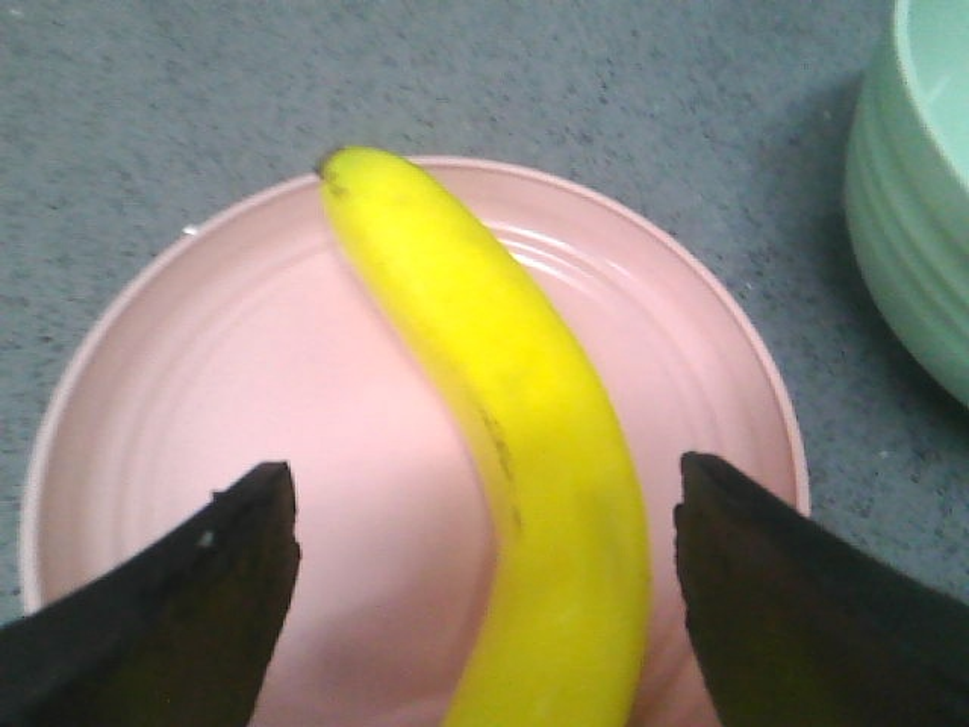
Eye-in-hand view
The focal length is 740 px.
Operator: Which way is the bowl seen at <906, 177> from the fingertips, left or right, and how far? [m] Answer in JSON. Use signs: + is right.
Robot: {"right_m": 0.108}
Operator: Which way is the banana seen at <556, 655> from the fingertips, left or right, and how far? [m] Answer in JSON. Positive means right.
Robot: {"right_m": 0.015}
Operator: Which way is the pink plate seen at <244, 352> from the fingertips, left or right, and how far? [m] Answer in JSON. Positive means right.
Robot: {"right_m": -0.072}
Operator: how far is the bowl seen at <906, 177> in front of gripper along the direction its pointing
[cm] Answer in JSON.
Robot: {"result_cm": 9.3}
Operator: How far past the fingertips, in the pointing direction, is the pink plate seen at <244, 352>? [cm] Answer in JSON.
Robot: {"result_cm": 11.6}
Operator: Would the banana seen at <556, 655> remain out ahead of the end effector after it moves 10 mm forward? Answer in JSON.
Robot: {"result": true}
